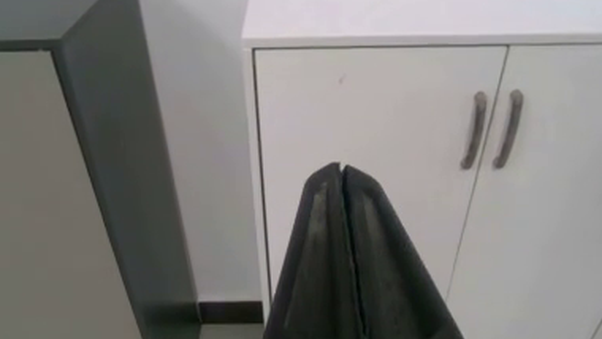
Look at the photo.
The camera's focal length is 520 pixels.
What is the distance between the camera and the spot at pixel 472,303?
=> Looks like 74.0 cm.
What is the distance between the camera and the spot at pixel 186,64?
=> Looks like 81.5 cm.
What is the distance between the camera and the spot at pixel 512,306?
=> Looks like 74.4 cm.
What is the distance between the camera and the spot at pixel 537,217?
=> Looks like 64.4 cm.
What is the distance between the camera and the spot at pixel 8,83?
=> Looks like 52.8 cm.
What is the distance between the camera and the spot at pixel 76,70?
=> Looks like 54.3 cm.
